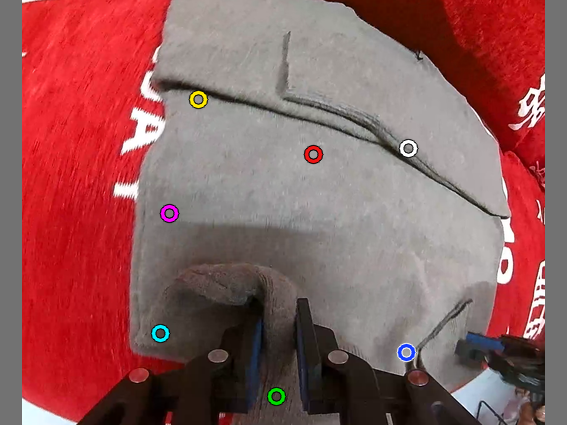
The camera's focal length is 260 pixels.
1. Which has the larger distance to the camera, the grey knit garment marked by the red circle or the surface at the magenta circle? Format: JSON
{"answer": "grey knit garment marked by the red circle"}
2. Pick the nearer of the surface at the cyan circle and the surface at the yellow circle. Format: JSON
{"answer": "surface at the cyan circle"}
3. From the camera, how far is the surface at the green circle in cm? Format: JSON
{"answer_cm": 11.1}
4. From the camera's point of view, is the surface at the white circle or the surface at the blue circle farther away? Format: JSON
{"answer": "surface at the white circle"}
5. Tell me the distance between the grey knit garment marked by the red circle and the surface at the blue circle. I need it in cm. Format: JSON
{"answer_cm": 18.5}
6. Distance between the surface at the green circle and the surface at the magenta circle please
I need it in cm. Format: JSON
{"answer_cm": 12.7}
